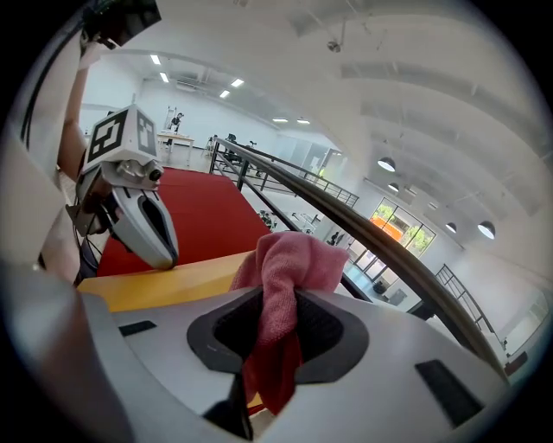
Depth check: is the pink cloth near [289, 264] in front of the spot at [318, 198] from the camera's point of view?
Yes.
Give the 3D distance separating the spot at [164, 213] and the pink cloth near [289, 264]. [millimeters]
185mm.
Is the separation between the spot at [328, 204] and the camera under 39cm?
No.
